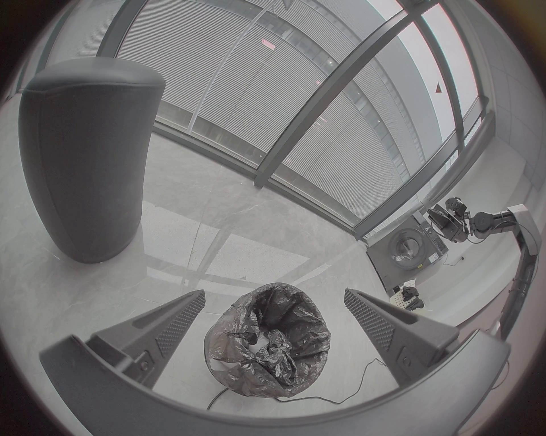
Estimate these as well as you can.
I want to know how far the point at (x=205, y=92) is from the camera. Tell me briefly.
Estimated at 69.1 cm.
Of the point at (x=141, y=197) and the point at (x=354, y=276), which is a longer way from the camera? Tell me briefly.
It's the point at (x=354, y=276).
Work out how far the point at (x=314, y=149) is from the camera's viewpoint. Tell me briefly.
Roughly 104.4 cm from the viewpoint.
Find the depth of the point at (x=219, y=255). Tell me briefly.
Approximately 54.6 cm.
Order the point at (x=242, y=207) and the point at (x=271, y=320) by distance to the camera: which is closest? Tell me briefly.
The point at (x=271, y=320), by the look of it.
What is the distance between the point at (x=219, y=255) and the point at (x=141, y=197), measured point to point? Tell me briefly.
I get 33.8 cm.
